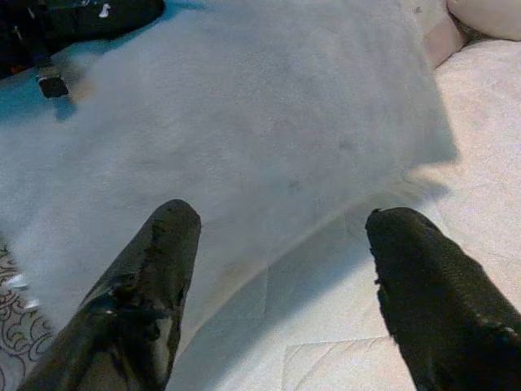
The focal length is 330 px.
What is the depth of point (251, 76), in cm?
21.8
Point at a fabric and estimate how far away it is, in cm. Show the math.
Pixel: (266, 113)
Edge pixels: (155, 23), (273, 261)
Apparent span = √((273 − 155)² + (261 − 23)²) = 266 px
Actual span ≈ 18.0 cm
Depth = focal length × actual span / apparent span = 330 × 18.0 / 266 = 22.3 cm
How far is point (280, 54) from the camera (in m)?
0.222
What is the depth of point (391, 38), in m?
0.251
